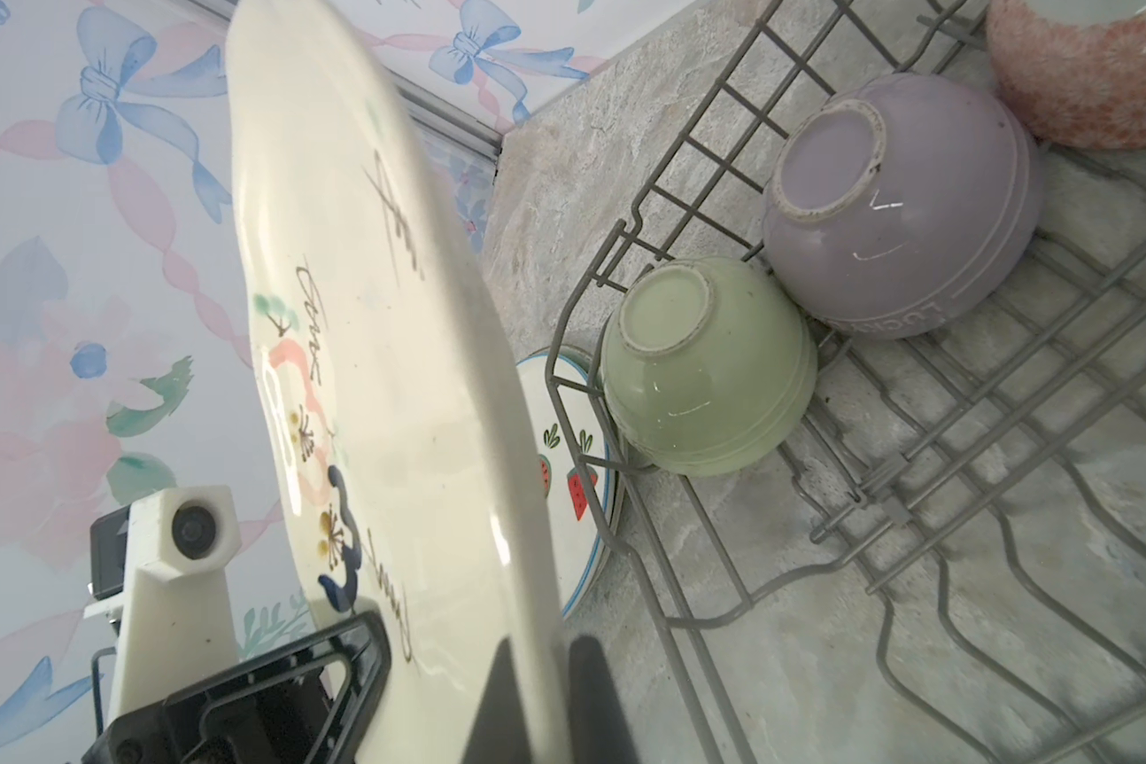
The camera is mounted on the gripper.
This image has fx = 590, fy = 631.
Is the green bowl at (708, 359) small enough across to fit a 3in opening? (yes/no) no
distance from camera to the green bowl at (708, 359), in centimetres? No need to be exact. 28cm
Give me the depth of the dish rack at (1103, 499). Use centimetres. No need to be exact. 21cm
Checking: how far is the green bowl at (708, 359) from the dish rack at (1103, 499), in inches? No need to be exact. 6in
